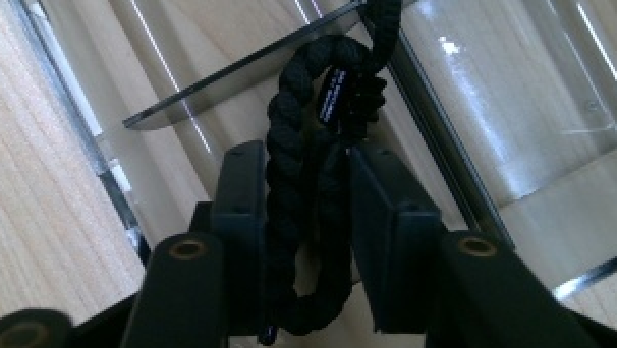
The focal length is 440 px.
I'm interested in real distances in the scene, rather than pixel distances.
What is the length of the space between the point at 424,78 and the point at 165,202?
0.08 m

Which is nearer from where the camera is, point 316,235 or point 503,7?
point 316,235

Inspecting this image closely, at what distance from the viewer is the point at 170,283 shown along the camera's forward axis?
0.06 m

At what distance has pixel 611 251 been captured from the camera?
12.9 cm

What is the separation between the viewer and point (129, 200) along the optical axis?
116 mm

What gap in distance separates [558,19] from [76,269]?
14.6 centimetres

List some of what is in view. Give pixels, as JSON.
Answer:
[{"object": "looped black braided cord", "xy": [294, 110]}]

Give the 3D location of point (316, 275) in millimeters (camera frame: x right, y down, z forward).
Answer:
(2, 23, 102)

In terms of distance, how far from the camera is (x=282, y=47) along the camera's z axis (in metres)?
0.09

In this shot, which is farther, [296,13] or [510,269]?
[296,13]

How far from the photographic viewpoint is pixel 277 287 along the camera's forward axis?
0.09 meters

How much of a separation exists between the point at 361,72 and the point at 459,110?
0.138ft

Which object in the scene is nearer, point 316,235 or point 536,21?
point 316,235

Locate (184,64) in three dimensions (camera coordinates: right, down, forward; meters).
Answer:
(-0.033, -0.029, 0.114)

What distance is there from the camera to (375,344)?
12.4 centimetres

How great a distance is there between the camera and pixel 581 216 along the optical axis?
5.01 inches

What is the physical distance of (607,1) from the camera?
0.12m

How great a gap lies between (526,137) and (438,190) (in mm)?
28
